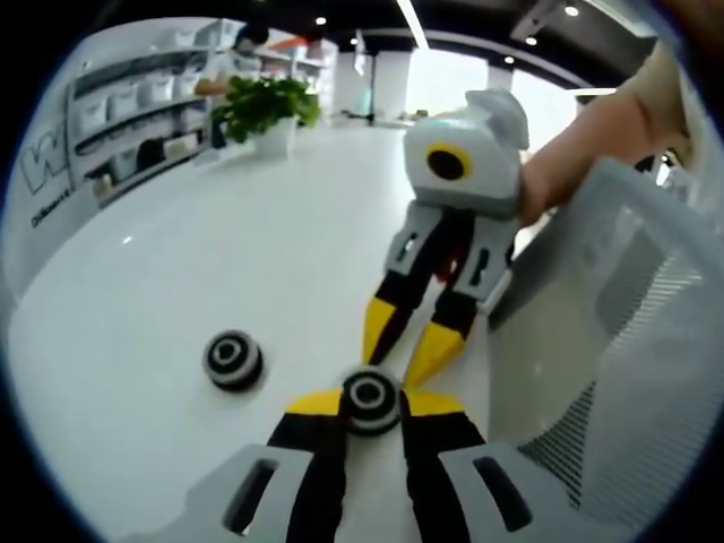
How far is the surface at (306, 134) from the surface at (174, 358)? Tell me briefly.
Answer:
Approximately 1337 mm.
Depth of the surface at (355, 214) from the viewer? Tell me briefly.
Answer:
Approximately 331 mm.
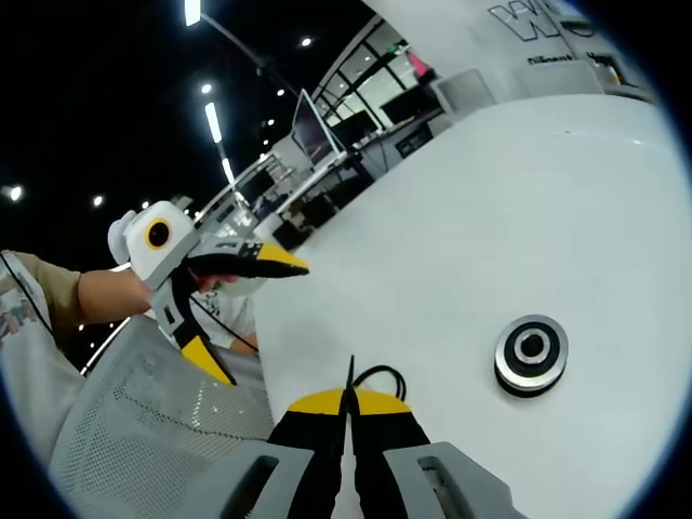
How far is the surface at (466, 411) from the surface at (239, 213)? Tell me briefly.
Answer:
Approximately 4969 mm.
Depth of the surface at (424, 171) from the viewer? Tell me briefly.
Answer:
Approximately 431 mm.
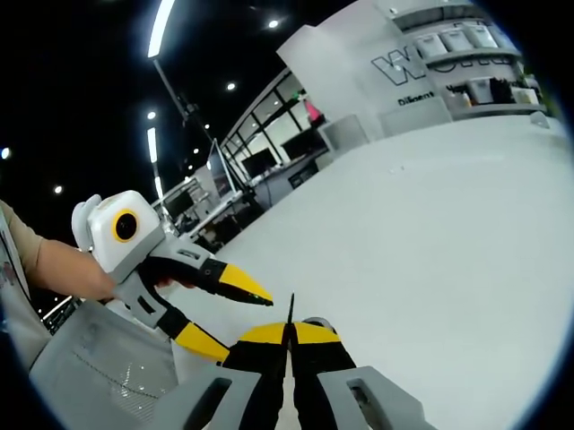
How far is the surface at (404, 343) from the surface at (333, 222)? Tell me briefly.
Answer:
Approximately 259 mm.
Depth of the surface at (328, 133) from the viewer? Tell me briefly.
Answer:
Approximately 1598 mm.
